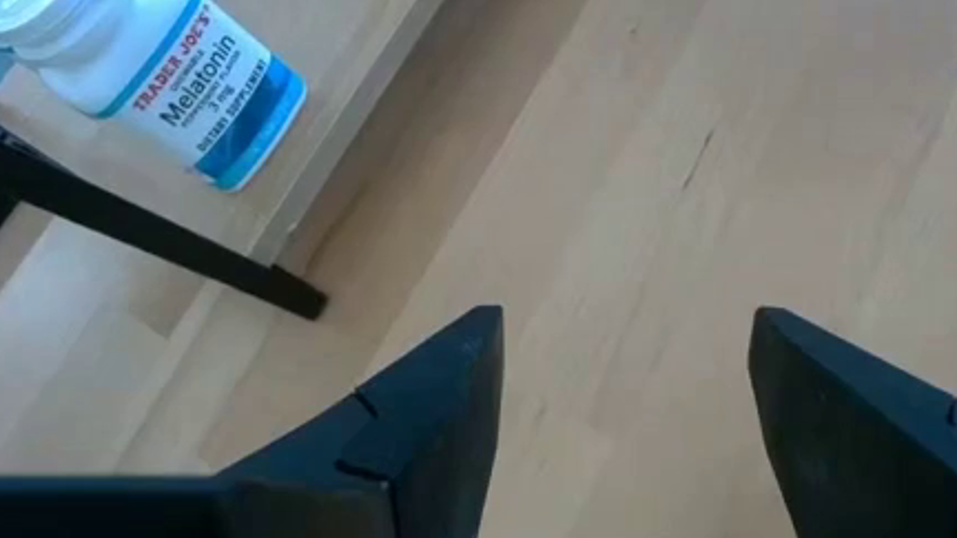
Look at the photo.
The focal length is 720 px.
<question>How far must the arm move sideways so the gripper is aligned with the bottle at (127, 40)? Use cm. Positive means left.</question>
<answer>+13.2</answer>
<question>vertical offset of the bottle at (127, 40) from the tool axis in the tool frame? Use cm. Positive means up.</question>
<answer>+3.6</answer>
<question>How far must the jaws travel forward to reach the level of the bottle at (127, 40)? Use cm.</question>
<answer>10.9</answer>
